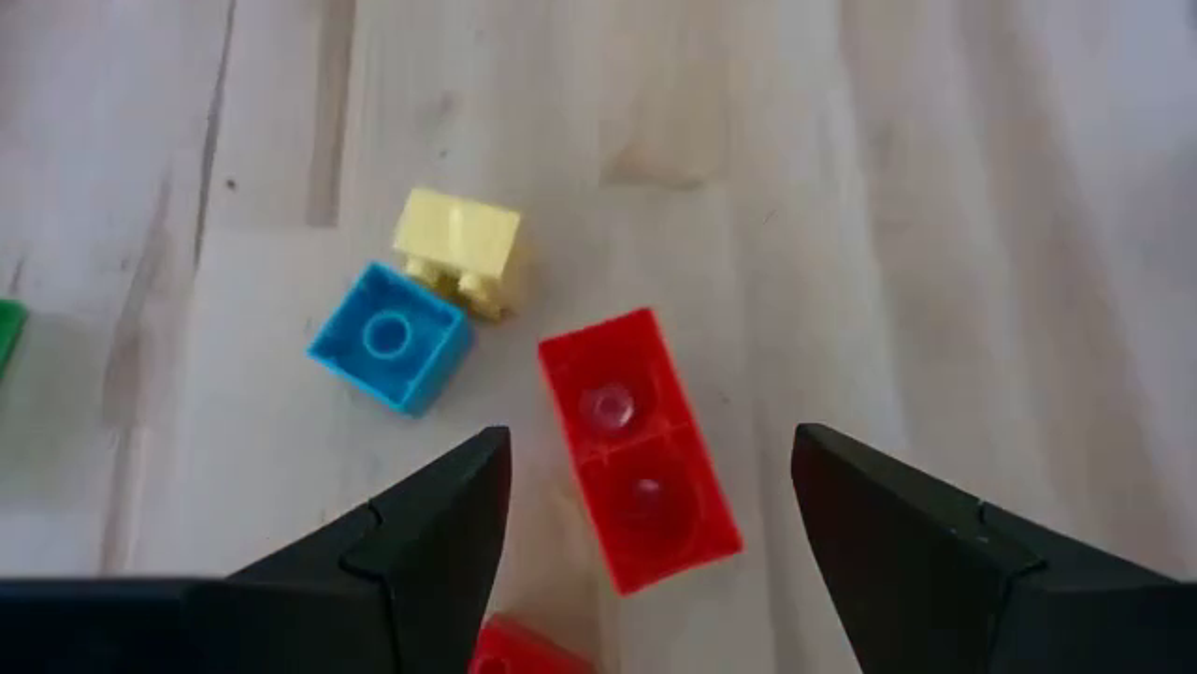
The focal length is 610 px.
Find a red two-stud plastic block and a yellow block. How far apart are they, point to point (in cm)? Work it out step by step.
Red two-stud plastic block: at (636, 450), depth ≈ 14.5 cm
Yellow block: at (461, 238), depth ≈ 16.4 cm
Offset across the image ≈ 7.1 cm
Depth offset = 16.4 − 14.5 = 1.9 cm
Straight-line distance = √(offset across the image² + depth offset²) = √(7.1² + 1.9²) = 7.3 cm
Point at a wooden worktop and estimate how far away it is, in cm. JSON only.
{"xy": [973, 223], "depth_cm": 20.4}
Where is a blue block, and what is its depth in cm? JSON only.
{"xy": [389, 337], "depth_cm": 17.0}
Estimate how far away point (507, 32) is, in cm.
21.9
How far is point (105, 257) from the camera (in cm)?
19.4
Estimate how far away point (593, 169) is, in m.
0.206
